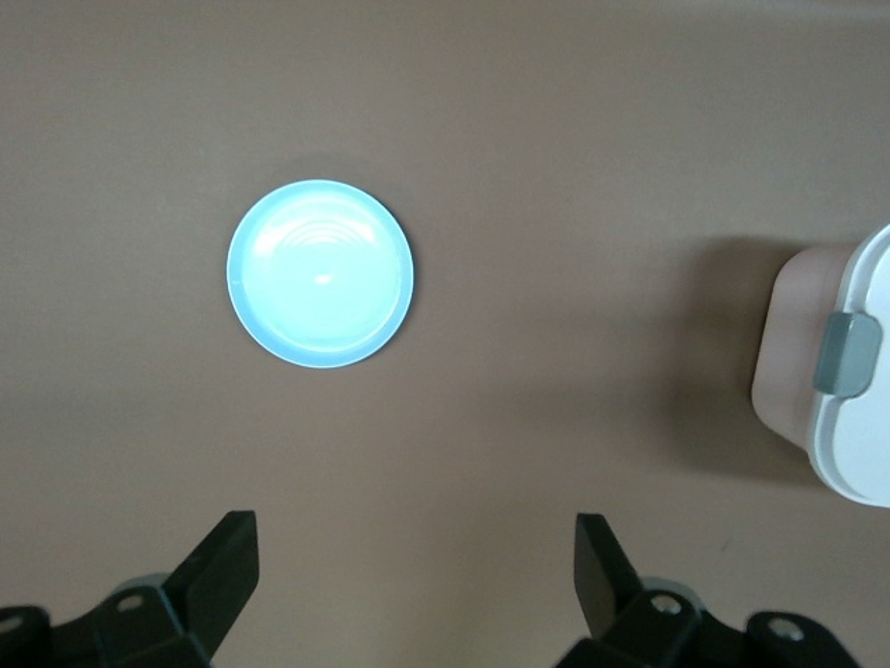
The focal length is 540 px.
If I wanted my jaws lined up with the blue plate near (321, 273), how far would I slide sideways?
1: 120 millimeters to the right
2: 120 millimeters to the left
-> 2
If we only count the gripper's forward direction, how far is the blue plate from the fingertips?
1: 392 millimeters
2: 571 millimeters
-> 1
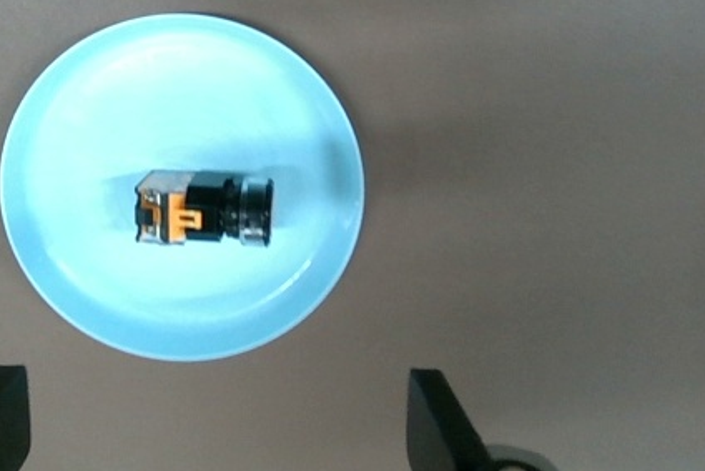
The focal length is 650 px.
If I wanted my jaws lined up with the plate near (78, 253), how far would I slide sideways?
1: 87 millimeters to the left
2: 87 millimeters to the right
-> 1
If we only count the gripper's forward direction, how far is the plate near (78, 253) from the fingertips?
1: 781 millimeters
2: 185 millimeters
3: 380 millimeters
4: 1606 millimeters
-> 2
